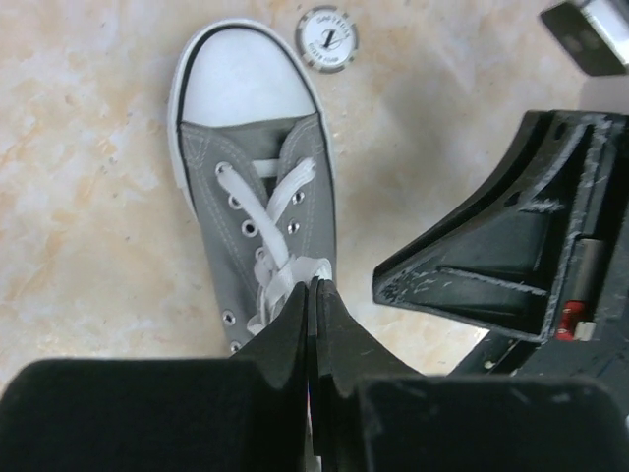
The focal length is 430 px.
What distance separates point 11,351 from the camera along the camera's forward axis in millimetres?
241

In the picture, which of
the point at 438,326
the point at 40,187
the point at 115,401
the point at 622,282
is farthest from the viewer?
the point at 438,326

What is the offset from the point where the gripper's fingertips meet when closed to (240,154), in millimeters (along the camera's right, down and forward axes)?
(-38, -60, 64)

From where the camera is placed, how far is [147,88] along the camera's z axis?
24.3 cm

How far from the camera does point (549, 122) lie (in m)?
0.198

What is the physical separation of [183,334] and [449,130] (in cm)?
22.4

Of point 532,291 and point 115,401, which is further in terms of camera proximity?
point 532,291

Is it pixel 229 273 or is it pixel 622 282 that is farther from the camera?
pixel 229 273

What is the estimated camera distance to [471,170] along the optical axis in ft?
0.994

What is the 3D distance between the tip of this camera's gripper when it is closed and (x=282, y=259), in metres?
0.063

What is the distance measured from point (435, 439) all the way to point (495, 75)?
0.321m

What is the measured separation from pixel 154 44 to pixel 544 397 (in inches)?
10.45

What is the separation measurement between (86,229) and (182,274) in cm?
6.0

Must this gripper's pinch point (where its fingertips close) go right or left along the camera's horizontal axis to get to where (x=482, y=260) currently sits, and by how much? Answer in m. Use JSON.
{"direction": "right", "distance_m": 0.077}

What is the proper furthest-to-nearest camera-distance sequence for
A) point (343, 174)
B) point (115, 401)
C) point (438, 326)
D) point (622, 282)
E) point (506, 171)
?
point (438, 326), point (343, 174), point (506, 171), point (622, 282), point (115, 401)

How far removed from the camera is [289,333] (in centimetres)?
9.6

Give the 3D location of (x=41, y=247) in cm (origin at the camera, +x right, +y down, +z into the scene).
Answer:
(-15.5, 0.6, 23.9)

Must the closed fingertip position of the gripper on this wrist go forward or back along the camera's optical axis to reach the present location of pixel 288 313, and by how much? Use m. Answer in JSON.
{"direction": "back", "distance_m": 0.039}

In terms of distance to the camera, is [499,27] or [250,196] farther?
[499,27]

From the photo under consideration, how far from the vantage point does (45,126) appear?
9.15 inches

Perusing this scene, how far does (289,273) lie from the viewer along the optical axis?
21.0cm

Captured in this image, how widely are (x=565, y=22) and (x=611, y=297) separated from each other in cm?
12.0

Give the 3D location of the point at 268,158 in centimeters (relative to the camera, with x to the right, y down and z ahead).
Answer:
(-2.4, -4.0, 22.3)

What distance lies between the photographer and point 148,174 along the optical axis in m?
0.249

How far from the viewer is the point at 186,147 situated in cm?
21.7

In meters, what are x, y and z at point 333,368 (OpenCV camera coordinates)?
(0.003, 0.024, 0.076)

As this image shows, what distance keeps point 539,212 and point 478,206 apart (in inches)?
1.30
